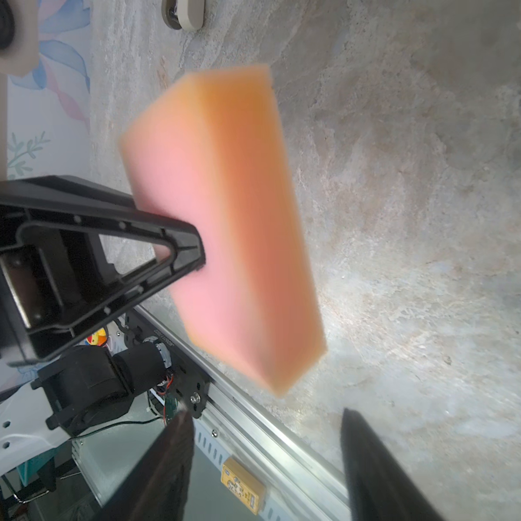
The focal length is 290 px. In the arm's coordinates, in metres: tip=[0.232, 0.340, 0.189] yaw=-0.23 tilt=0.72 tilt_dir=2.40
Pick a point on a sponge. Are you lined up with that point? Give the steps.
Sponge: pixel (203, 149)
Spot straight below the gripper: (397, 302)
Offset right in the image: about -0.027 m
Offset up in the image: about 0.085 m
Image right, in the arm's axes = (cos(yaw), sin(yaw)) = (cos(-0.23), sin(-0.23)) = (0.974, -0.228)
Image up, in the arm's axes = (-sin(yaw), cos(yaw)) = (0.228, 0.974)
Move = offset right * image right + offset up * image up = -0.027 * (0.974, -0.228) + 0.085 * (0.228, 0.974) = (-0.007, 0.089) m
Target = tip + move = (0.232, 0.340) + (-0.007, 0.089) = (0.225, 0.429) m
Length of the move = sqrt((-0.007)^2 + 0.089^2) = 0.089 m
Lined up (within 0.02 m)? 0.089 >= 0.02, so no
